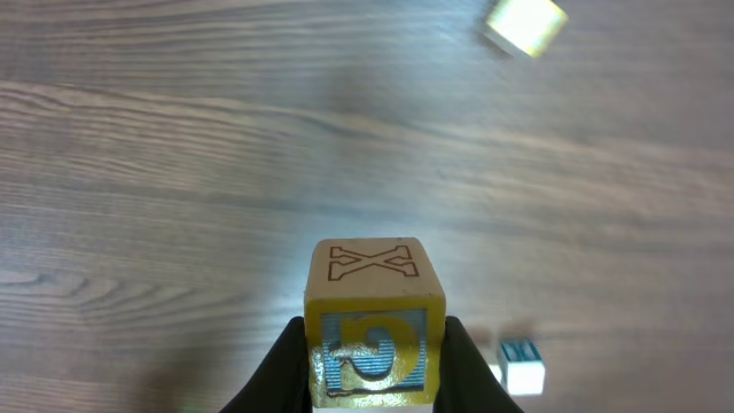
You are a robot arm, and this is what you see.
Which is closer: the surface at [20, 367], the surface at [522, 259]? surface at [522, 259]
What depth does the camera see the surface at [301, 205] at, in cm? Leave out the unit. 29.8
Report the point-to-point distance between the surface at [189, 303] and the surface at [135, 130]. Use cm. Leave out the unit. 15.5
